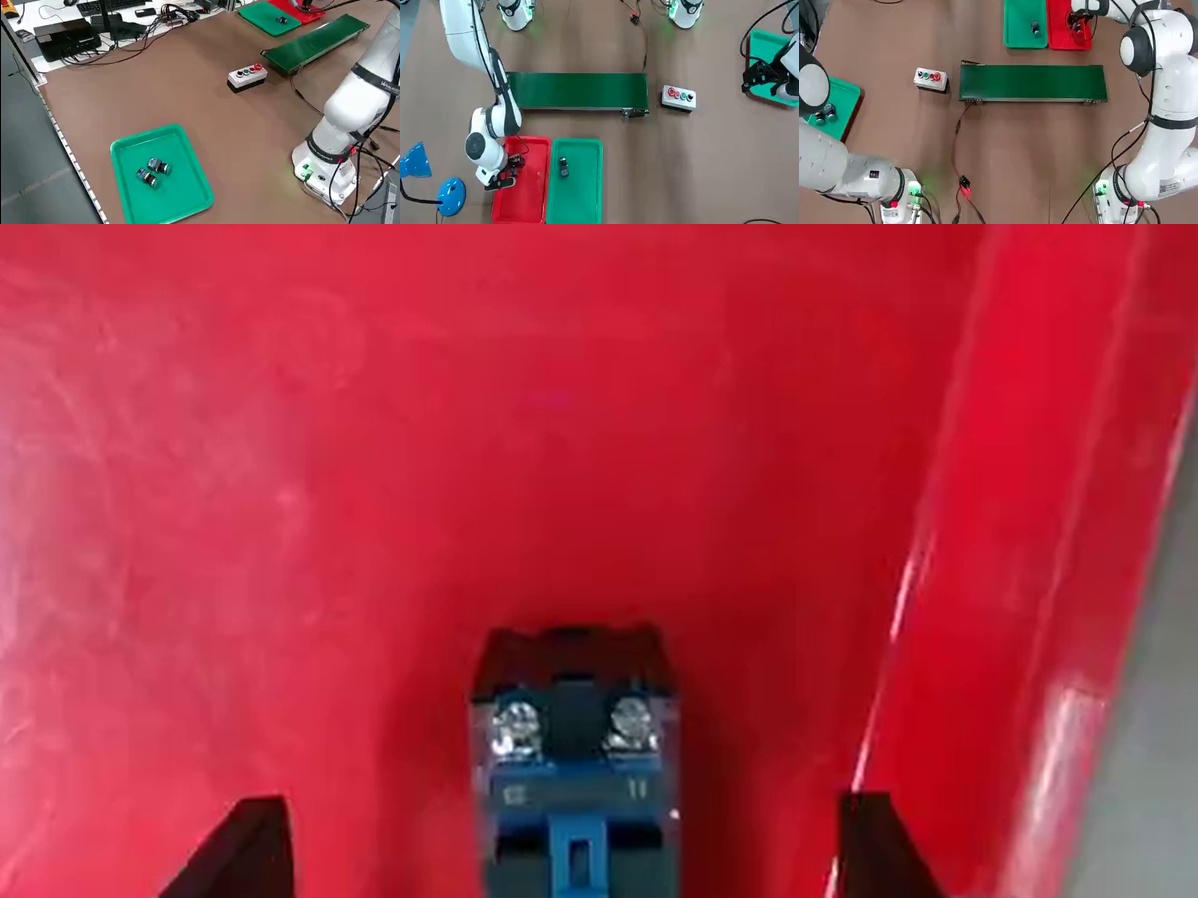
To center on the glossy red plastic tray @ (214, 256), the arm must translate left.
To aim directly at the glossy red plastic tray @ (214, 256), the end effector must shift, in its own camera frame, up.
